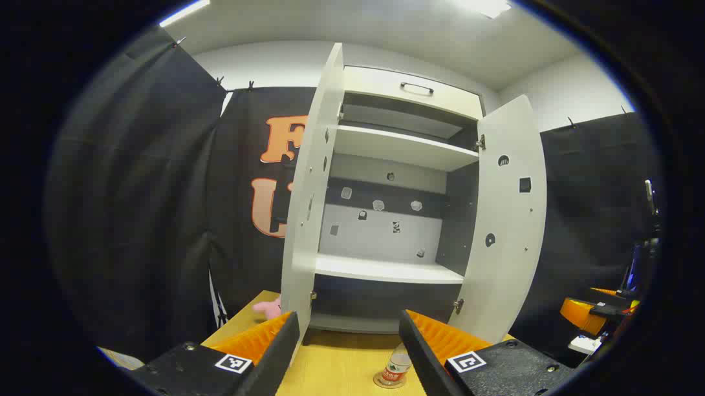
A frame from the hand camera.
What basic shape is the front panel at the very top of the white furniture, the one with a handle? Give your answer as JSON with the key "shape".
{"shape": "rectangle"}
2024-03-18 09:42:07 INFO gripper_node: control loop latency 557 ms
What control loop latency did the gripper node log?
557 ms
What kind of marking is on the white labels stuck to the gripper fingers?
Black-and-white square marker codes
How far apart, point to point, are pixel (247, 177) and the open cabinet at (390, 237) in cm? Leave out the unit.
77.6
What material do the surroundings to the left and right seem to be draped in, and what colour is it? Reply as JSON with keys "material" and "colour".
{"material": "fabric", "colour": "black"}
